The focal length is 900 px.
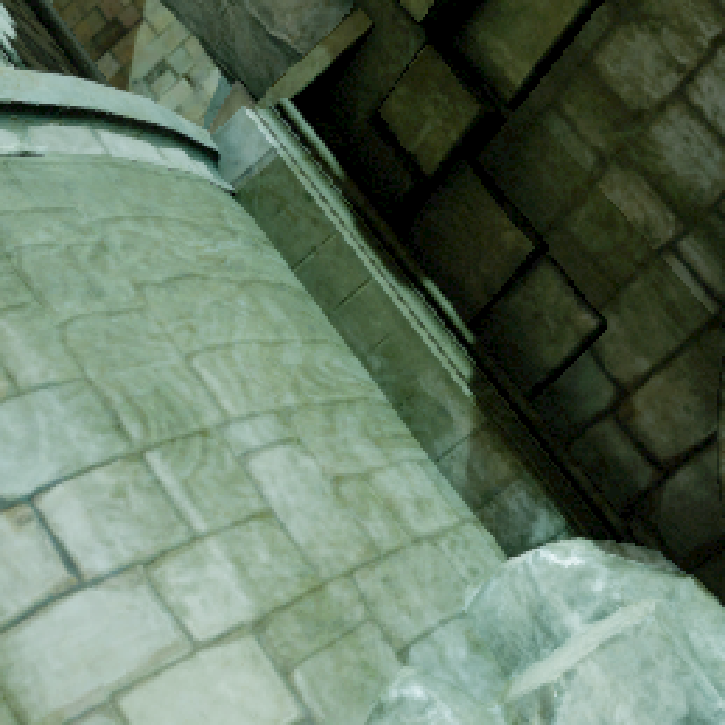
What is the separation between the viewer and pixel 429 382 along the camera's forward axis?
4.70 metres

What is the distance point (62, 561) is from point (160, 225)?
1820 mm

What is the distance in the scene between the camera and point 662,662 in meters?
3.13

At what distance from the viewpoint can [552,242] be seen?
5.16 meters

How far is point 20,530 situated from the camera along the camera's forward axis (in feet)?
10.1

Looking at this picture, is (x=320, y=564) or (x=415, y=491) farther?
(x=415, y=491)

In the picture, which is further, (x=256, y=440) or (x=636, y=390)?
(x=636, y=390)

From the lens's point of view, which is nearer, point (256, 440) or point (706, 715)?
point (706, 715)

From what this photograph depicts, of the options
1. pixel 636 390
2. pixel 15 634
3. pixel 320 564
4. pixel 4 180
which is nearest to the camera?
pixel 15 634

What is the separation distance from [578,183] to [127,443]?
2960 mm

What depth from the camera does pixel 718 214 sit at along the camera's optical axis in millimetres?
4615

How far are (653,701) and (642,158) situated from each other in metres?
2.93

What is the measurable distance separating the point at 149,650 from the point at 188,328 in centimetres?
148

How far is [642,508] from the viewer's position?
195 inches

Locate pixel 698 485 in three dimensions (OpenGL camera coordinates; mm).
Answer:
(1842, -686, -4742)

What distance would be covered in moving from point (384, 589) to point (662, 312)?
2.34 m

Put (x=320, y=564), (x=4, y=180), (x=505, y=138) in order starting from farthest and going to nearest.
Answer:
(x=505, y=138) > (x=4, y=180) > (x=320, y=564)

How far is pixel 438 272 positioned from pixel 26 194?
2.39 metres

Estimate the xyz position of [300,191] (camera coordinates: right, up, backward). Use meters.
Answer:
(-0.33, 0.92, -5.16)

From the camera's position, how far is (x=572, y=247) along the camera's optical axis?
5.10 meters

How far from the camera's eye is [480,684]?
11.2 feet

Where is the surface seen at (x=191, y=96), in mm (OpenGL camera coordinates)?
(-2482, 3856, -13990)

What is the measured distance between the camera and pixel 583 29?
4.97 metres
